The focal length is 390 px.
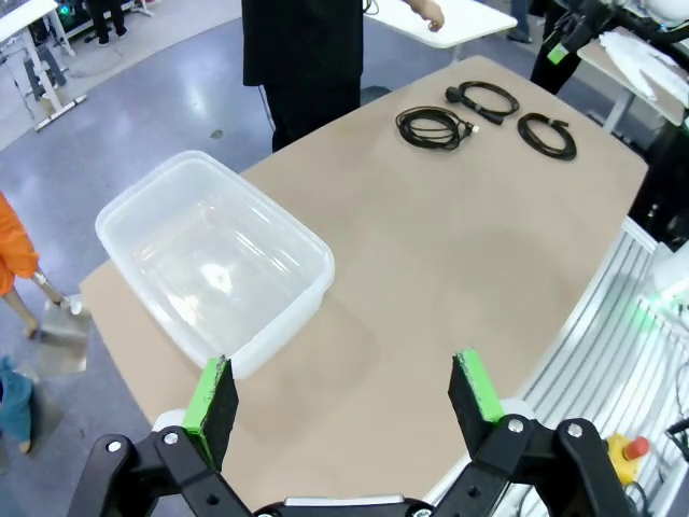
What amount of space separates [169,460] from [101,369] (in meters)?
1.61

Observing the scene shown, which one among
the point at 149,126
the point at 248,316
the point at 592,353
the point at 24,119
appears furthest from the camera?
the point at 24,119

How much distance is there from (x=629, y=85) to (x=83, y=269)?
2506 mm

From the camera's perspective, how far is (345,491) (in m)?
0.42

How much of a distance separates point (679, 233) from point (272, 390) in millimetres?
2342

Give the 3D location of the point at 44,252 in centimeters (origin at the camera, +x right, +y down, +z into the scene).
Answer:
(-159.9, -7.0, 165.5)

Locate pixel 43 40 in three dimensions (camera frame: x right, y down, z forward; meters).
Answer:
(-3.426, -2.561, 2.931)

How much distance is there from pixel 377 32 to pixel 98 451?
133.31 inches

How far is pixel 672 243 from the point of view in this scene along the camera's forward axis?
165.7 centimetres

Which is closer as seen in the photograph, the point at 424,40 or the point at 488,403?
the point at 488,403

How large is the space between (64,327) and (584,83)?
4055 mm

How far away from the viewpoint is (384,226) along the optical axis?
64.2cm

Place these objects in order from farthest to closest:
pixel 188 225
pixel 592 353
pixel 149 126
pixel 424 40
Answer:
pixel 149 126 → pixel 424 40 → pixel 592 353 → pixel 188 225

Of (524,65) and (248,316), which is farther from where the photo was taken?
(524,65)

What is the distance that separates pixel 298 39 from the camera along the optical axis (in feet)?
2.52

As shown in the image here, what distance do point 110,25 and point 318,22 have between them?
418.8 cm

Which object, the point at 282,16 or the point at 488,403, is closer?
the point at 488,403

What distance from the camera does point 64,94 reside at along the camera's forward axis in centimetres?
249.9

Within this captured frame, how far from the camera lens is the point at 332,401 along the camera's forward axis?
48.7cm

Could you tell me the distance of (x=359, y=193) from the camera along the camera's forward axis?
68.0cm

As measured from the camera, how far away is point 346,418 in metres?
0.47

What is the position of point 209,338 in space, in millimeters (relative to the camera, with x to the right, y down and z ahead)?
(-188, 101, 515)

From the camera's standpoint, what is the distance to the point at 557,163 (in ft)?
2.49
